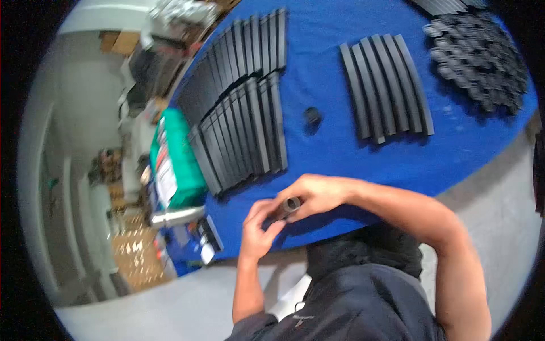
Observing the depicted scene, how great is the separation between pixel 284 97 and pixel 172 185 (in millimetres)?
476

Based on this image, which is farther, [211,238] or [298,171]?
[211,238]

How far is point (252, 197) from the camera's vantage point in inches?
19.59

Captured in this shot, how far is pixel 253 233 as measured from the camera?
338 millimetres

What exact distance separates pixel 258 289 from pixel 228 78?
57.3cm

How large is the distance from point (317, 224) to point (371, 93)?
12.42 inches

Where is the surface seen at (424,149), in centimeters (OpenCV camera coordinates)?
(25.1, -4.2, 22.8)

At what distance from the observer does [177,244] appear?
105.9 centimetres

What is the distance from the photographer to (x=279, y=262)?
3.680 feet

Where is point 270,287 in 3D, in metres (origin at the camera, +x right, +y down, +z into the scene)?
(-0.061, 0.578, 0.735)

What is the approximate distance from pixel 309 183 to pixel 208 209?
0.50m

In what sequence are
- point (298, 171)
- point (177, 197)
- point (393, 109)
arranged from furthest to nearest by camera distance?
point (177, 197) → point (298, 171) → point (393, 109)

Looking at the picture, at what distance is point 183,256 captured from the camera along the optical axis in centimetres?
110.9

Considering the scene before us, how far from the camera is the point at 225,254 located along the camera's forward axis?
62.4 centimetres

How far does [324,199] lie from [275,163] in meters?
0.18

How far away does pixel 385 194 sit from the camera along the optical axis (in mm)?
253

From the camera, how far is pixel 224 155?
1.624 feet

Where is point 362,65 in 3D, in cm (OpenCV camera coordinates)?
(16.3, -22.0, 27.8)

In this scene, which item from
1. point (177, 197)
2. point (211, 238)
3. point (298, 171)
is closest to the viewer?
point (298, 171)

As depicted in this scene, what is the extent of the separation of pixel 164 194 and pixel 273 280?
0.70m

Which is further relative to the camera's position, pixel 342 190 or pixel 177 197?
pixel 177 197

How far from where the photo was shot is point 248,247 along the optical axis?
33.6 centimetres
